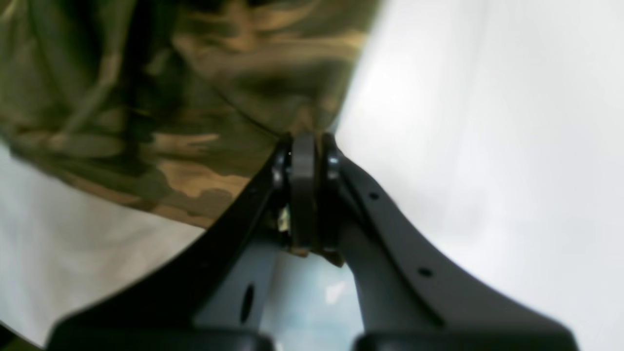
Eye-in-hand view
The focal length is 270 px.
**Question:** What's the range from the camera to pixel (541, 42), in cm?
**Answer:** 9.6cm.

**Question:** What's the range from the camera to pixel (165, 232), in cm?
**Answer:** 13.4cm.

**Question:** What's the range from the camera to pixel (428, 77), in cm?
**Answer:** 10.5cm.

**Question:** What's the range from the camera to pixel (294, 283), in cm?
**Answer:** 13.0cm.

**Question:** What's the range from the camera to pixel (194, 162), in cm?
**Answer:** 12.9cm.

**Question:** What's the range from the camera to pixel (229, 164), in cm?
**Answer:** 12.5cm.

